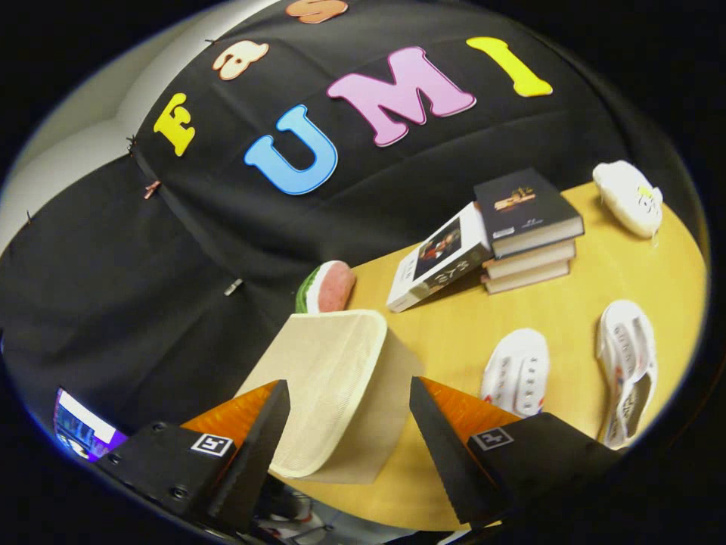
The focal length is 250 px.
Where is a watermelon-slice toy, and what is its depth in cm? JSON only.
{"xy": [327, 288], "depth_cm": 65.6}
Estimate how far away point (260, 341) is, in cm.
110.1
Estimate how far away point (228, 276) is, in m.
1.110
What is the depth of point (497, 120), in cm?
46.0
